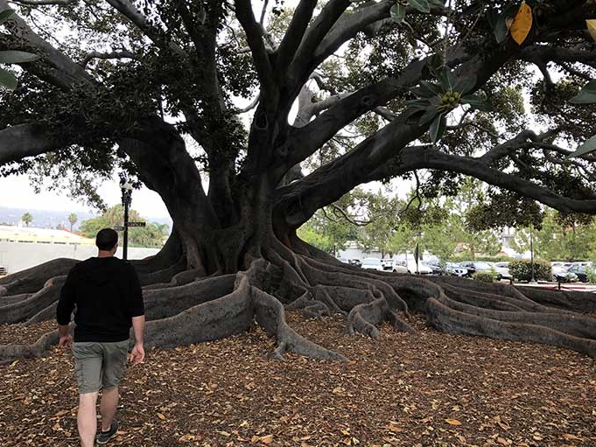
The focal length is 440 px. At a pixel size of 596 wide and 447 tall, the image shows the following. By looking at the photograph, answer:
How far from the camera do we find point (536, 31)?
493cm

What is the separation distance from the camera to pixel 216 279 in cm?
714

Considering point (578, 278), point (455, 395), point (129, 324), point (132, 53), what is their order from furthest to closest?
point (578, 278), point (132, 53), point (455, 395), point (129, 324)

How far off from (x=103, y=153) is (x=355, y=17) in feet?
16.8

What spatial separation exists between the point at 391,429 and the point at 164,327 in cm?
303

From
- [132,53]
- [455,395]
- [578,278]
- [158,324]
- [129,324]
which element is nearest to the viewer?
[129,324]

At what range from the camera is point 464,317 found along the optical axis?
638 centimetres

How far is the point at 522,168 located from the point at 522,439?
291 inches

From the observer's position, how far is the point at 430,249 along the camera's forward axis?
3584 centimetres

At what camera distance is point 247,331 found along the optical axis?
609cm

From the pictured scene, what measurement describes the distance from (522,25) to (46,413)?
4431 mm

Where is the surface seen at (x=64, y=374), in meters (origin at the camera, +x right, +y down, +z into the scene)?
(-2.24, 1.45, 4.28)

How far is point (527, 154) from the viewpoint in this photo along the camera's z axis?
9606 mm

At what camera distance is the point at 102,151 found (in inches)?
302

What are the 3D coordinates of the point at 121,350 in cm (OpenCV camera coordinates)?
(-120, 86, 301)

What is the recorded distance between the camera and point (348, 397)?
3.79 m

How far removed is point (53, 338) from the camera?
522 centimetres

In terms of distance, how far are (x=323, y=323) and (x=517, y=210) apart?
713cm

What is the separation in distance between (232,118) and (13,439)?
5.89 metres

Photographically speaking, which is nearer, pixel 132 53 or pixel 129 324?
pixel 129 324

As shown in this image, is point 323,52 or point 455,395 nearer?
point 455,395

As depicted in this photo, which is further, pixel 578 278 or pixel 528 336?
pixel 578 278

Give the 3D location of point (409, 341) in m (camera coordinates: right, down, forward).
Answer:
(1.47, 1.56, 5.82)
